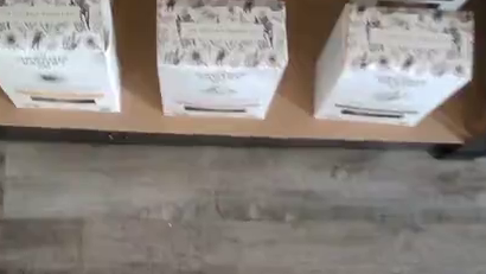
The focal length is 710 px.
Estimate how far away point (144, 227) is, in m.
0.896
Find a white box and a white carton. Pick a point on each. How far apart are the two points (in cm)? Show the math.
White box: pixel (44, 40), depth ≈ 65.5 cm
White carton: pixel (221, 46), depth ≈ 66.3 cm
Offset in the image plane ≈ 16.1 cm
Depth offset = 66.3 - 65.5 = 0.8 cm
Total distance = √(offset in the image plane² + depth offset²) = √(16.1² + 0.8²) = 16.1 cm
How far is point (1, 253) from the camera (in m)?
0.883
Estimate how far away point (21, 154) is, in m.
0.897
